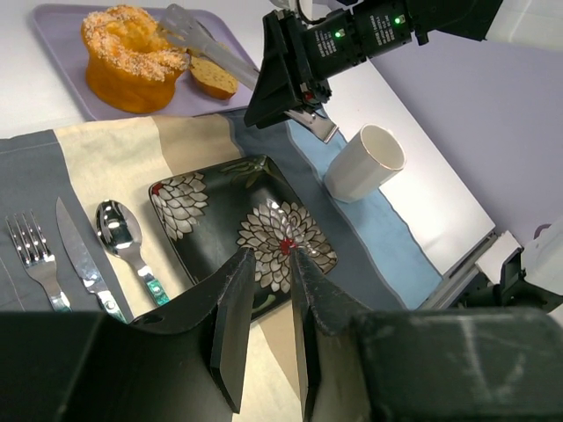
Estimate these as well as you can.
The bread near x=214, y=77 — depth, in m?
0.521 m
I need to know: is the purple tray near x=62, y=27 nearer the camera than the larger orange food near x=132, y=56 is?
Nope
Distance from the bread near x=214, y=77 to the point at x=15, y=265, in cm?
36.0 cm
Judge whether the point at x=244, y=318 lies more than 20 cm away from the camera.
Nope
